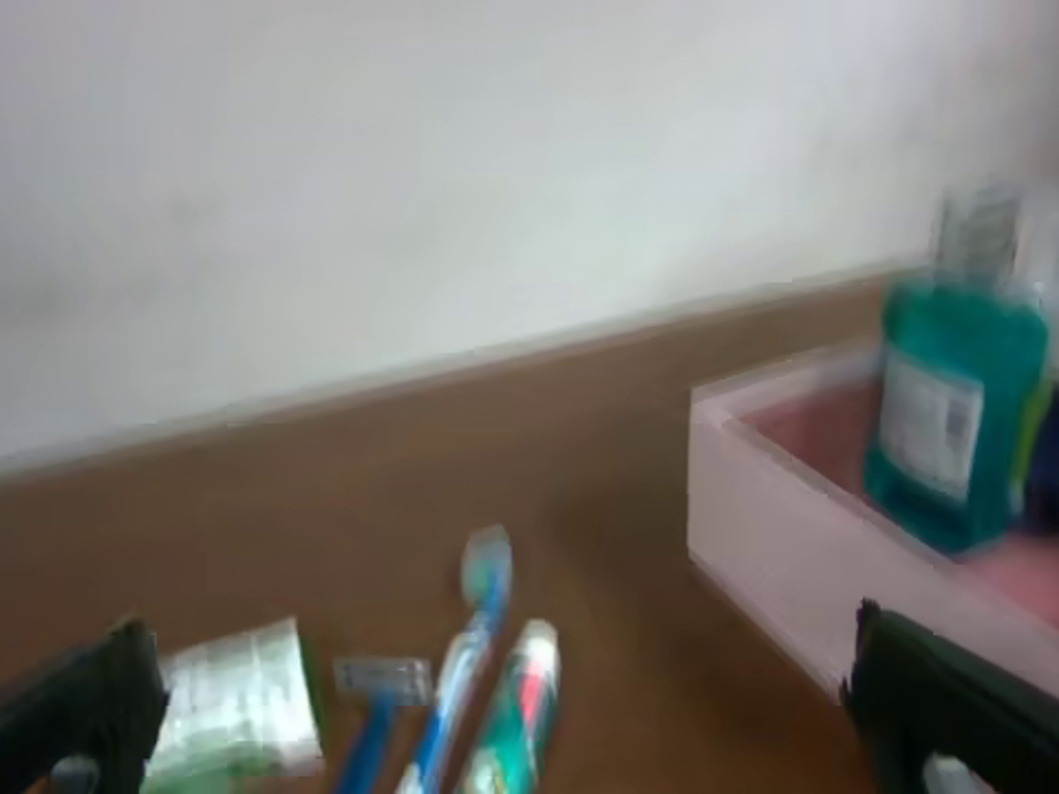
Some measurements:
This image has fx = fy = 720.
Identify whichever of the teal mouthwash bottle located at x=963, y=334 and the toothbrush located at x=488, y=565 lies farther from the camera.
The toothbrush
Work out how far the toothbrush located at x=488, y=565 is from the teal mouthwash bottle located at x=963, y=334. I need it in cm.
About 25.2 cm
